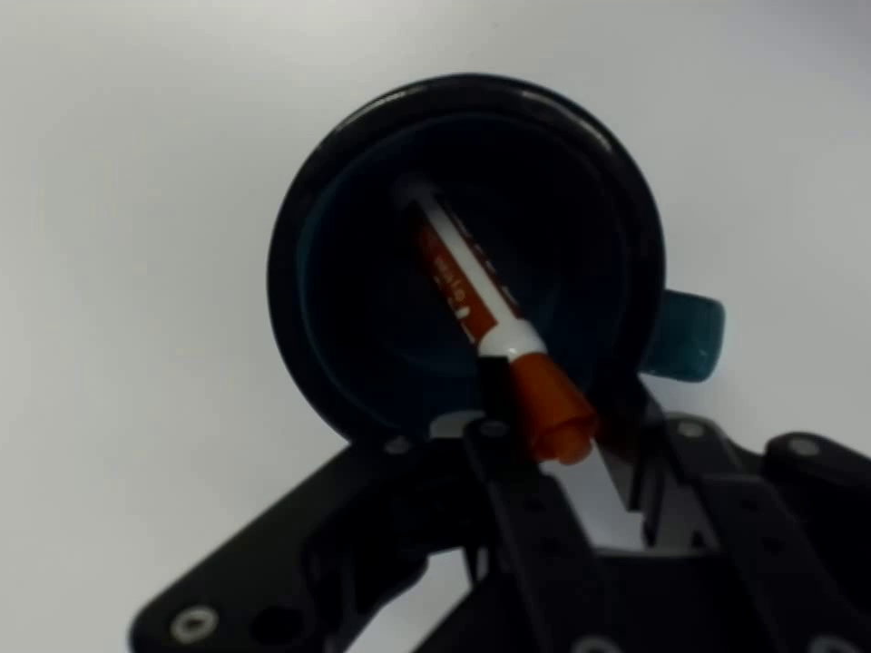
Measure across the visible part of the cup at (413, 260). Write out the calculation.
Actual size ≈ 9.7 cm
Opposite edges: (268, 293), (656, 206)
Size in the image = sqrt((656 - 268)^2 + (293 - 206)^2) = 398 px
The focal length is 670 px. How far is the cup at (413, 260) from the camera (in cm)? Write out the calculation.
Depth = focal length * actual size / size in the image = 670 * 9.7 / 398 = 16.3 cm
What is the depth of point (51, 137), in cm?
25.7
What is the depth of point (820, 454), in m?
0.117
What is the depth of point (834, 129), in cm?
25.2
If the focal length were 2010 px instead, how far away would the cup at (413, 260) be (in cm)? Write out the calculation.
Depth = focal length * actual size / size in the image = 2010 * 9.7 / 398 = 49.0 cm
